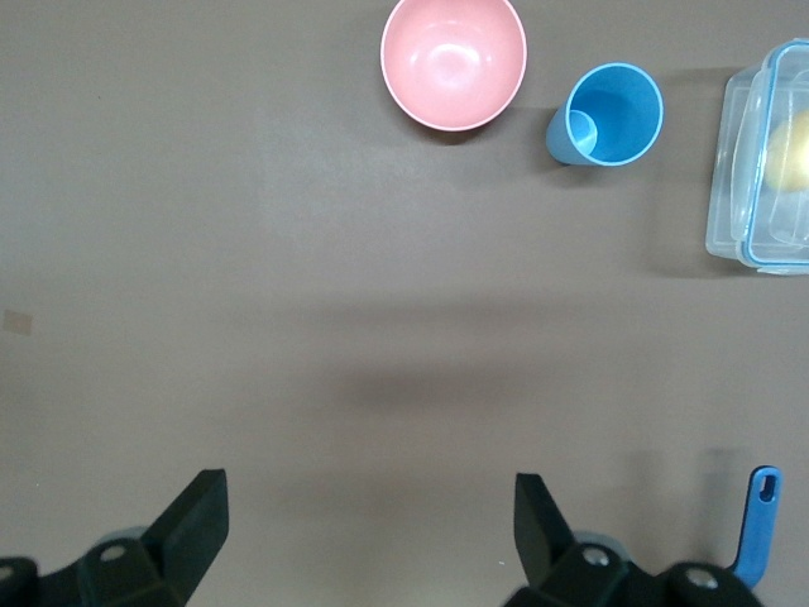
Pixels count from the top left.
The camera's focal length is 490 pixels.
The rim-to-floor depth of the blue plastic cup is 10 cm.
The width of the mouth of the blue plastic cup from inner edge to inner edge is 8 cm.
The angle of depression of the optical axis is 81°.
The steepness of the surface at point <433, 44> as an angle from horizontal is 18°.
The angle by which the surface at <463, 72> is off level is 8°.
